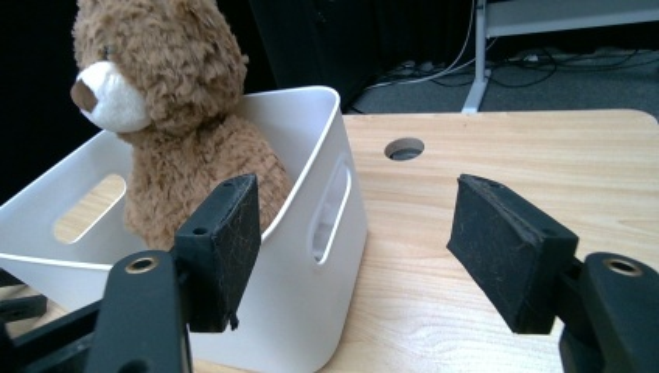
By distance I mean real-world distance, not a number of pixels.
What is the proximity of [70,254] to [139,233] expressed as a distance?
0.087 meters

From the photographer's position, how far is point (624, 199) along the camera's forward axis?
28.7 cm

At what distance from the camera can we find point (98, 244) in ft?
1.071

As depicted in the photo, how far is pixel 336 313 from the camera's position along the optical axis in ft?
0.790

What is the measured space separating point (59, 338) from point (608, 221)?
1.155 feet

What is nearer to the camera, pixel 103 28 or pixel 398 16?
pixel 103 28

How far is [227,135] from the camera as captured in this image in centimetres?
25.1

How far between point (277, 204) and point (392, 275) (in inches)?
5.05

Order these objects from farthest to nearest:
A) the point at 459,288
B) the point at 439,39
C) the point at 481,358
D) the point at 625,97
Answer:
the point at 439,39
the point at 625,97
the point at 459,288
the point at 481,358

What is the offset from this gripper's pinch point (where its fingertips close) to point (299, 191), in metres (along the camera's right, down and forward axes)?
(-0.024, -0.003, 0.065)

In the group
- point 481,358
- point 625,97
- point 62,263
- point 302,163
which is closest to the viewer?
point 62,263

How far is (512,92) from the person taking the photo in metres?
1.571

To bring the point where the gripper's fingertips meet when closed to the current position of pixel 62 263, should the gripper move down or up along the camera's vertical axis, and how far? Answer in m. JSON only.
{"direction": "down", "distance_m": 0.036}

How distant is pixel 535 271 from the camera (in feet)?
0.226

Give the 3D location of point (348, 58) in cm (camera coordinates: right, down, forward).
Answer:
(10.2, -65.1, 171.7)

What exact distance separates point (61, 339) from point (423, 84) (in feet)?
6.455

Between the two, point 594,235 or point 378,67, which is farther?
point 378,67

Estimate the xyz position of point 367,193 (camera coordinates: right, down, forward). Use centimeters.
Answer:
(4.3, 0.8, 38.0)

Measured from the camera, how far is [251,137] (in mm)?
247

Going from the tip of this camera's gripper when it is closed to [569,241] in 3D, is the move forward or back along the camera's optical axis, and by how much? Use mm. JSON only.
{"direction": "back", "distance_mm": 46}

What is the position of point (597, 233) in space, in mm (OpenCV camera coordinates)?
(217, 39, 270)

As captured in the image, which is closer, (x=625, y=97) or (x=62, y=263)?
(x=62, y=263)

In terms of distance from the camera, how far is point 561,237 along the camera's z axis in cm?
6.6

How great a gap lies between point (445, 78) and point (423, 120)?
1556mm

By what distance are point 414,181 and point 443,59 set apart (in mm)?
1781

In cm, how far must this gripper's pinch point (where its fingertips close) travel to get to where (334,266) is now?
13.1

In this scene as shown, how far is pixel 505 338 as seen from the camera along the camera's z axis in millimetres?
232
